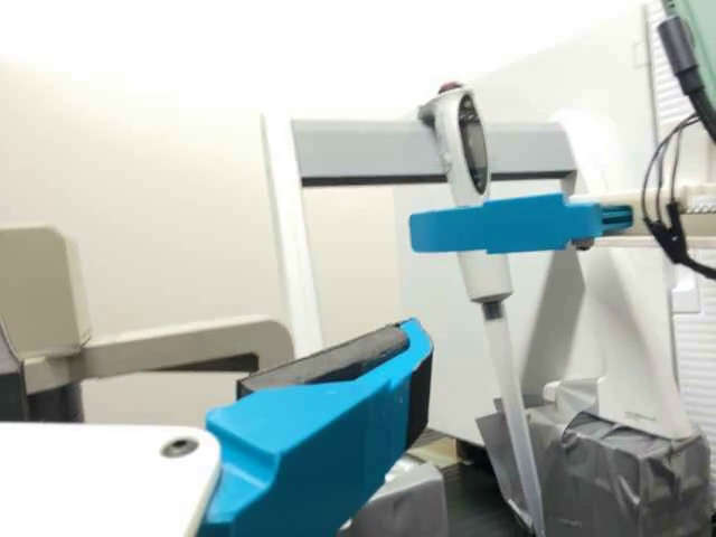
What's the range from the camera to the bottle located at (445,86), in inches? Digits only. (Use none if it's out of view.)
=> none
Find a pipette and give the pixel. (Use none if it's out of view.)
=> (468,168)
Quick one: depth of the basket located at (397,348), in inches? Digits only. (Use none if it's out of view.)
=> none
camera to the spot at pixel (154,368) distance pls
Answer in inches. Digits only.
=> 11.1
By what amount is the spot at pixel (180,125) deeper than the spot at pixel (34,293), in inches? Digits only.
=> 27.3
